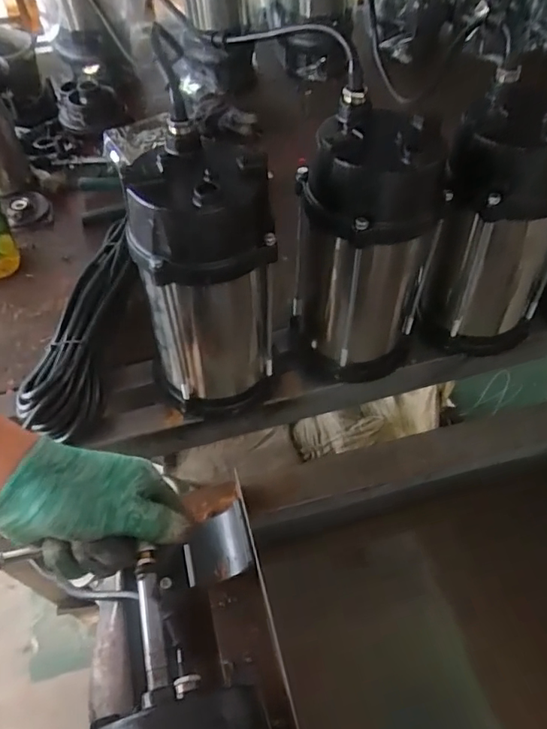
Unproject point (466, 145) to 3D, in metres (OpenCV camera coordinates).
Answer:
(0.168, -0.190, 0.450)

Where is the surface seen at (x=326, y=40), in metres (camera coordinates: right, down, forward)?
(0.103, -0.631, 1.009)

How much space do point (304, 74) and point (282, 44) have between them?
7.1 centimetres

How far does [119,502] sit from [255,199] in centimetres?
24.3

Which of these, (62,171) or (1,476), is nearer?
(1,476)

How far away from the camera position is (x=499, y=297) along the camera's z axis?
56.3 cm

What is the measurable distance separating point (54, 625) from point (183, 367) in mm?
978

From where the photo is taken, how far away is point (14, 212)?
0.796 meters

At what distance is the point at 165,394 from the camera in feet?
1.916

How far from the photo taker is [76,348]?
0.563 meters

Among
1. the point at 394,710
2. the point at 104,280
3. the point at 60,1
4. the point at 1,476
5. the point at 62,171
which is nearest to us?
the point at 1,476

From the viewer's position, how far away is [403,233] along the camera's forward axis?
44.5 centimetres

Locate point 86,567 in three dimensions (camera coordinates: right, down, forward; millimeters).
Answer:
(-132, 143, 364)

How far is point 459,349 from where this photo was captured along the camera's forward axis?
0.607 meters

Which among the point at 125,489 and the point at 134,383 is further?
the point at 134,383

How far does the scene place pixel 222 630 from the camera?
442 mm

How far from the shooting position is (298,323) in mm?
622

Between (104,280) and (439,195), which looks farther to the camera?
(104,280)

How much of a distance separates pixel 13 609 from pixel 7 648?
8.0 centimetres

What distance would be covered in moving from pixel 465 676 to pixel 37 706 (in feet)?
3.199

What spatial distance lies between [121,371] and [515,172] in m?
0.468

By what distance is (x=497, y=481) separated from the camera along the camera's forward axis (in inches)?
24.19

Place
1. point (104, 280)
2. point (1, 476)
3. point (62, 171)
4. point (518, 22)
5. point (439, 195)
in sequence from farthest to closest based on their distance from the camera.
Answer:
point (518, 22) → point (62, 171) → point (104, 280) → point (439, 195) → point (1, 476)
